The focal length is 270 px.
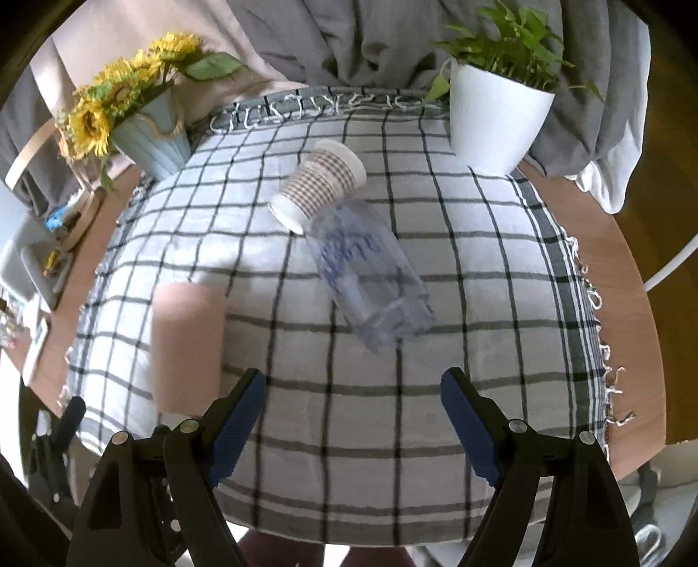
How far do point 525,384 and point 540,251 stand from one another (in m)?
0.162

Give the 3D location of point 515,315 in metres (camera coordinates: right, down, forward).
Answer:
(0.160, 0.016, 0.230)

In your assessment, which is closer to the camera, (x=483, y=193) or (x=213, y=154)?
(x=483, y=193)

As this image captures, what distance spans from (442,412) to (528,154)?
0.438 m

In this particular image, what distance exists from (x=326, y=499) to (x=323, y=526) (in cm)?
2.7

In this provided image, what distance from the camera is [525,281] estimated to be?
0.803 feet

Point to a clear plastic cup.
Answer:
[371,279]

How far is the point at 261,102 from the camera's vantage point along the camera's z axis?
39.5cm

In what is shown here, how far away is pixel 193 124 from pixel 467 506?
73.5cm

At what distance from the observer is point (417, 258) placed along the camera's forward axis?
0.867 ft

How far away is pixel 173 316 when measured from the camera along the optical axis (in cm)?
19.7

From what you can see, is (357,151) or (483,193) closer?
(483,193)

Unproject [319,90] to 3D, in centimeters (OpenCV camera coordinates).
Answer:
(-6.1, -38.7, 38.4)

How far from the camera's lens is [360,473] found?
0.601ft

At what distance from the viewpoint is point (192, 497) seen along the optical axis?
0.042 metres

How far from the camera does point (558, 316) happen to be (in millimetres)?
224

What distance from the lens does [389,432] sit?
0.197 metres

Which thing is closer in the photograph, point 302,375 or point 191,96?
point 302,375
